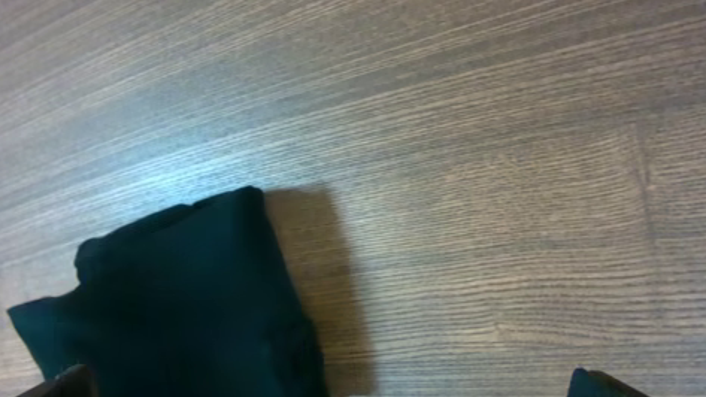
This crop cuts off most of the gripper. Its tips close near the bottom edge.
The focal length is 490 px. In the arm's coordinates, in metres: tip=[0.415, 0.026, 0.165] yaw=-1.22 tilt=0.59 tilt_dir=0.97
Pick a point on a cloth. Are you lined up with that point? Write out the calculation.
Cloth: at (181, 320)
Spot straight below the gripper: (464, 291)
Gap right in the picture ≈ -0.150 m
Gap up in the picture ≈ -0.018 m
Picture right, in the arm's axes = (cos(yaw), sin(yaw)) = (cos(-1.22), sin(-1.22)) = (0.344, -0.939)
Picture up, in the arm's axes = (-sin(yaw), cos(yaw)) = (0.939, 0.344)
Move = gap right · picture right + gap up · picture up = -0.150 · (0.344, -0.939) + (-0.018) · (0.939, 0.344) = (-0.069, 0.135) m
Target = tip + move = (0.415, 0.026) + (-0.069, 0.135) = (0.346, 0.161) m
Length of the move = √((-0.069)² + 0.135²) = 0.152 m
Lined up (within 0.02 m)? 0.152 ≥ 0.02, so no
